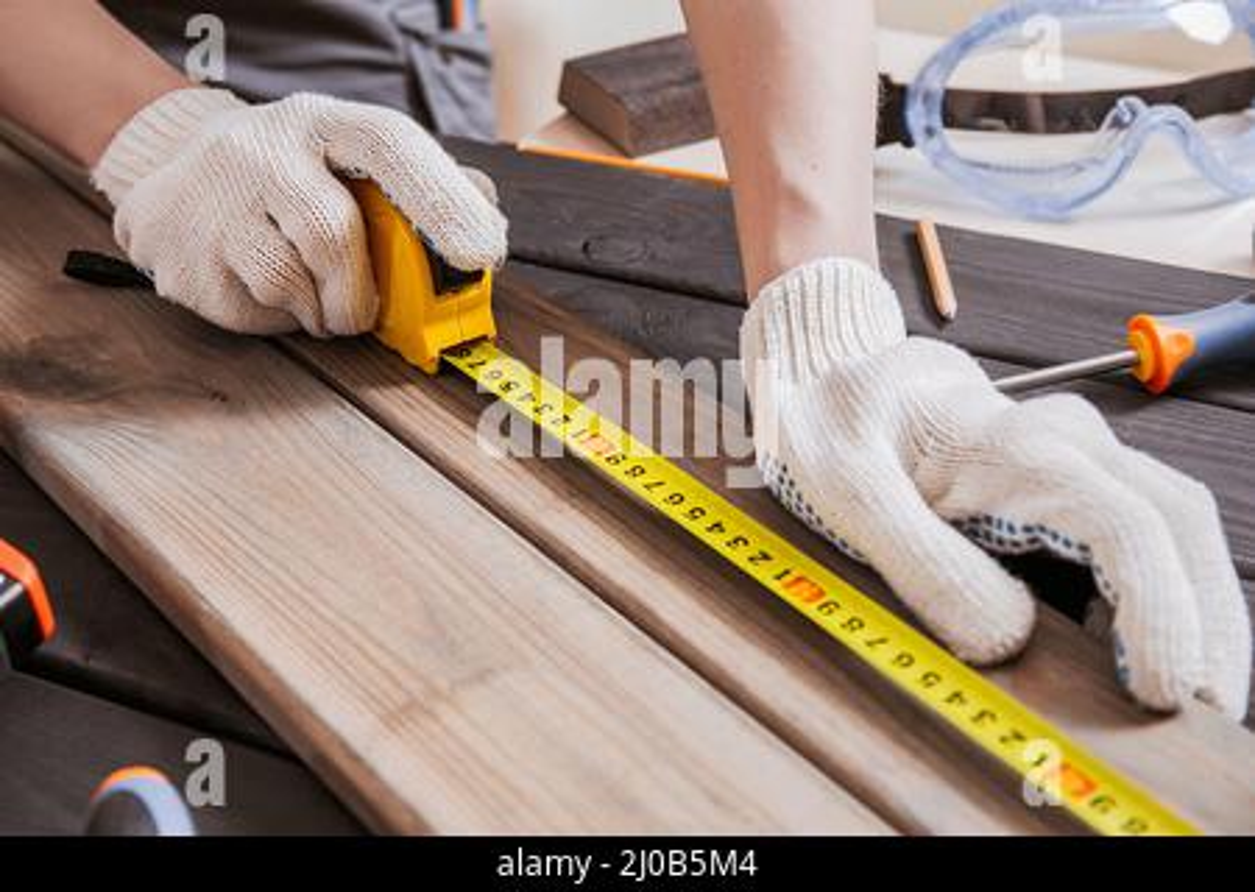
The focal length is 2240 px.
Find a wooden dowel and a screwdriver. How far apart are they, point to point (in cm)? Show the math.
Wooden dowel: pixel (938, 271), depth ≈ 96.5 cm
Screwdriver: pixel (138, 806), depth ≈ 67.3 cm
Gap across the image ≈ 33.6 cm
Depth gap = 96.5 − 67.3 = 29.2 cm
Distance = √(gap across the image² + depth gap²) = √(33.6² + 29.2²) = 44.5 cm
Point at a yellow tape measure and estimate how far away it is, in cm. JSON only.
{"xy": [829, 603], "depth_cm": 75.2}
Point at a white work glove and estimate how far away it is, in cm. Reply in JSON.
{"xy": [283, 207], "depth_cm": 85.6}
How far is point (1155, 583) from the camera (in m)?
0.702
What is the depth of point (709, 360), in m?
0.912
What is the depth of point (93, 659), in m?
0.764
